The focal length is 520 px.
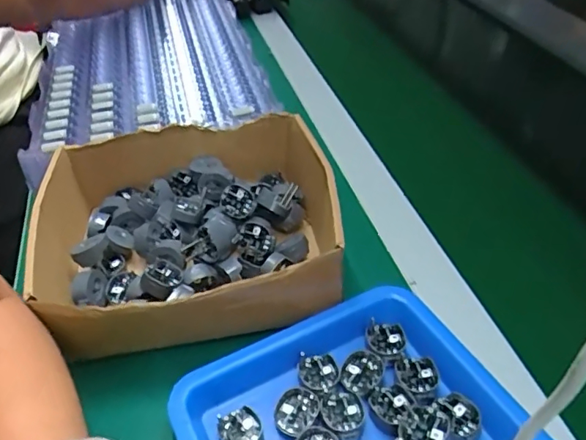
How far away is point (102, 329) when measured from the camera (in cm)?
32.1

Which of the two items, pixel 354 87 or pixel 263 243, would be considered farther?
pixel 354 87

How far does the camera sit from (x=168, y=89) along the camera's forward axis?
1.777ft

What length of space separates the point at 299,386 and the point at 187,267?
122mm

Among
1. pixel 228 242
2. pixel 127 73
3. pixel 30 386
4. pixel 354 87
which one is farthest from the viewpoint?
pixel 354 87

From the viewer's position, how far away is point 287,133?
445 mm

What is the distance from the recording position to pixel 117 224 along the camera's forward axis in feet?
1.394

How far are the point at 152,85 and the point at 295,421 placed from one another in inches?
15.08

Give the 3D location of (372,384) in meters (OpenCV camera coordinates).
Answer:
(0.049, 0.101, 0.324)

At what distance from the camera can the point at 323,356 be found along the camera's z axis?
0.338 meters

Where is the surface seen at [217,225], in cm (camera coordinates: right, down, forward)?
(-5.8, 0.4, 39.4)

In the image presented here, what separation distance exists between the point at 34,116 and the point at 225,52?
21.9cm

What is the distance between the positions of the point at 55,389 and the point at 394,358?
0.660ft

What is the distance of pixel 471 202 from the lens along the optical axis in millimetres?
1458

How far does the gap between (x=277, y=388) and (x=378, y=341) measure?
2.88 inches

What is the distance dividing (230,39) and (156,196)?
261 mm

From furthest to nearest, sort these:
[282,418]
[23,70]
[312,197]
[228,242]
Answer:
[23,70], [312,197], [228,242], [282,418]

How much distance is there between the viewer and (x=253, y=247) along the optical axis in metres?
0.398

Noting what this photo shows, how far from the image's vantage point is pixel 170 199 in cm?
44.1

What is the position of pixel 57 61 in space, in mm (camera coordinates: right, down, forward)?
(-267, -179, 578)

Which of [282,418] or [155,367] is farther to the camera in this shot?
[155,367]

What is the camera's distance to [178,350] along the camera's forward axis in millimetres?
357
